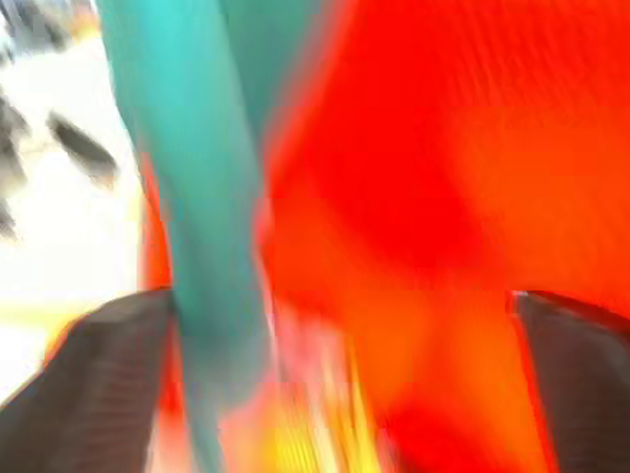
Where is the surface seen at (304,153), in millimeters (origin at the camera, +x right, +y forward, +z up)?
(-2, 130, 19)

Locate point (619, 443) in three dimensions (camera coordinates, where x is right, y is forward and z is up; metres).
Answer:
(0.037, 0.068, -0.025)

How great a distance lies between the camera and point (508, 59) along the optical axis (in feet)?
0.33

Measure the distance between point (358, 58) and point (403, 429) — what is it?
0.11 metres

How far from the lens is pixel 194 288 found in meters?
0.11

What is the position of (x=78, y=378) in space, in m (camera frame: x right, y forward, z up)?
(-0.029, 0.068, -0.017)

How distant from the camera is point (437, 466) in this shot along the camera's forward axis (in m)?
0.17

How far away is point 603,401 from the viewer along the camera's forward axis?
7.1 centimetres

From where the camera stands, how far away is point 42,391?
6.6 centimetres

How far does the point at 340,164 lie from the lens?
132 mm

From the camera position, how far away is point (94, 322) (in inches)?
3.09

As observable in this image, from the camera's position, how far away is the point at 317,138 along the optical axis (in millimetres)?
129

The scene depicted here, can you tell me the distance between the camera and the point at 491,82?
106 millimetres

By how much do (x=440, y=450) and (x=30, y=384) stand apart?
126mm
